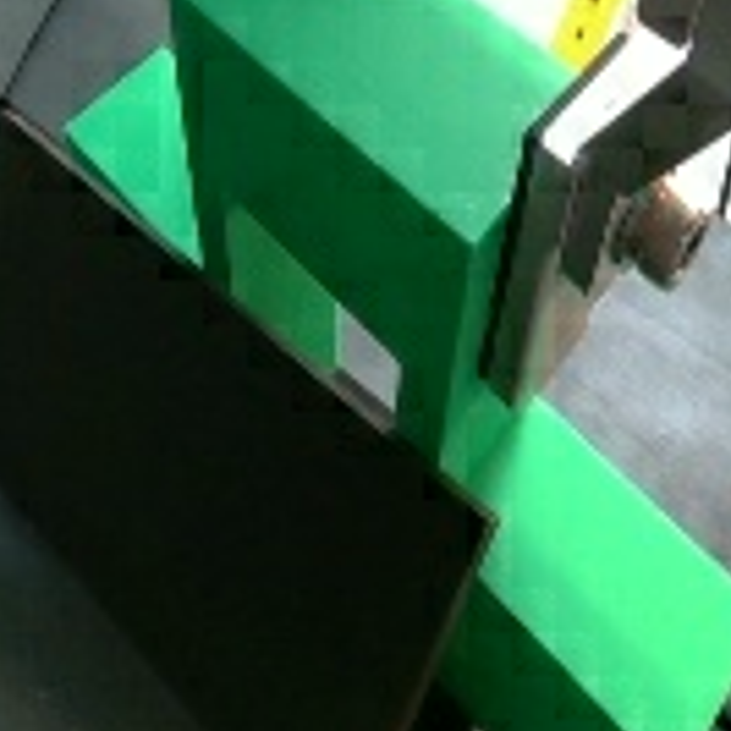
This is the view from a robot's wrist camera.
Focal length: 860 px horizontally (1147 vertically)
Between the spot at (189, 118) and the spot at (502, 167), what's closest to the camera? the spot at (502, 167)
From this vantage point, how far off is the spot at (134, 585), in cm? 15.2 cm
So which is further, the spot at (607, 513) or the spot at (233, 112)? the spot at (233, 112)
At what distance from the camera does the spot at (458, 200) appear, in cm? 15.5 cm
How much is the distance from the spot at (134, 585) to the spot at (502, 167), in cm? 8.7 cm
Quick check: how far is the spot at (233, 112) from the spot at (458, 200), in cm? 5.4 cm
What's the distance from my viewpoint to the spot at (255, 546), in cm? 14.2 cm
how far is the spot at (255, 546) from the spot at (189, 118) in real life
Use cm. 8.3 cm
